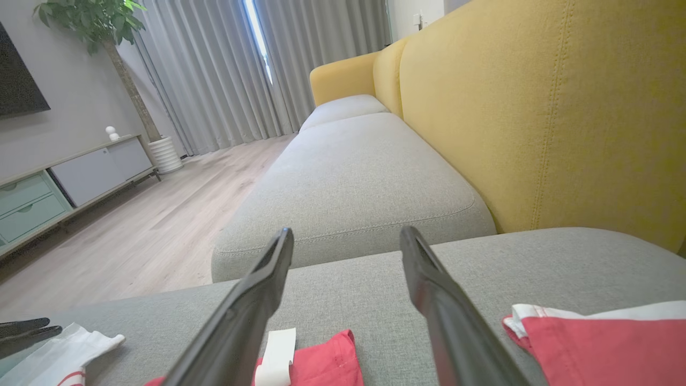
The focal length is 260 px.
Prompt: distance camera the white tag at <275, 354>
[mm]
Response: ~218 mm

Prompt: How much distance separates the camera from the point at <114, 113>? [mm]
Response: ~2621 mm

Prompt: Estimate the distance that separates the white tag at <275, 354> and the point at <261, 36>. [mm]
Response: ~3616 mm

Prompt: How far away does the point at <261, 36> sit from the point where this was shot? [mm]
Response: ~2980 mm

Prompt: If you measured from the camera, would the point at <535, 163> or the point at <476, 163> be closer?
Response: The point at <535, 163>

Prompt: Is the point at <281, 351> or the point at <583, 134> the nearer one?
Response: The point at <281, 351>

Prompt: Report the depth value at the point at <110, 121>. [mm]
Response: ~2560 mm

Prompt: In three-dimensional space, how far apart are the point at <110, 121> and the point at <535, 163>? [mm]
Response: ~3514 mm

